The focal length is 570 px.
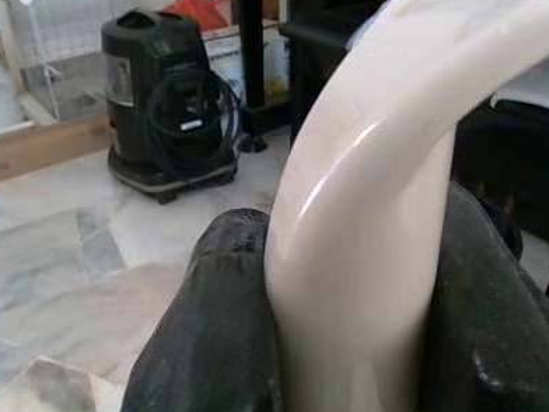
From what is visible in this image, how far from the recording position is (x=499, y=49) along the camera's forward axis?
0.239 feet

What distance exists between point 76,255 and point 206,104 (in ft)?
1.450

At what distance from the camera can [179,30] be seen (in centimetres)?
128.4

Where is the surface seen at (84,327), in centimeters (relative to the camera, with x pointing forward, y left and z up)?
(103.6, 35.1, -22.4)

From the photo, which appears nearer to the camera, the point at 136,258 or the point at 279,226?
the point at 279,226

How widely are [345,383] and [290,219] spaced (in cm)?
2.3

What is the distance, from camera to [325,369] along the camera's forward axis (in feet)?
0.224

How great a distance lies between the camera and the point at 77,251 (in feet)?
4.021

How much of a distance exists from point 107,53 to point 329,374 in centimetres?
137.0

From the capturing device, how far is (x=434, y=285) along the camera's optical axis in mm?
68

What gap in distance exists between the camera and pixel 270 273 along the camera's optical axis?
2.65 inches

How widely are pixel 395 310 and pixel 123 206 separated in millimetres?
1357

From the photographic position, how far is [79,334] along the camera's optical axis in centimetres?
101.9

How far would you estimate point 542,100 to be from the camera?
74.6 centimetres

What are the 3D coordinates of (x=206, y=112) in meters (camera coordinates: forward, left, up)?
(1.315, 0.156, 0.213)

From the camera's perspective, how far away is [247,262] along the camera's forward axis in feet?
0.238

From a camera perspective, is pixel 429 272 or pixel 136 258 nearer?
pixel 429 272

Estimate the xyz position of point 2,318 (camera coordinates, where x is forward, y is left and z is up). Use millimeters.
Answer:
(1058, 515, -213)

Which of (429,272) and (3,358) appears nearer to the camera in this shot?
(429,272)

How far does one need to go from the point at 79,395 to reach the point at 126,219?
0.501 m
